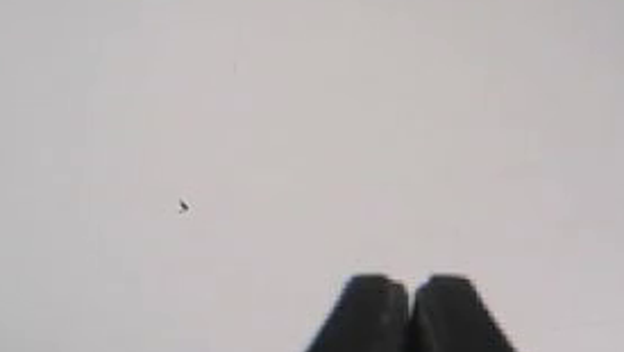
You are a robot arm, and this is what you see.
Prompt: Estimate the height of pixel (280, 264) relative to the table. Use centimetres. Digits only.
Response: 0.0

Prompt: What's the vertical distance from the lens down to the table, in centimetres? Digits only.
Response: 26.3

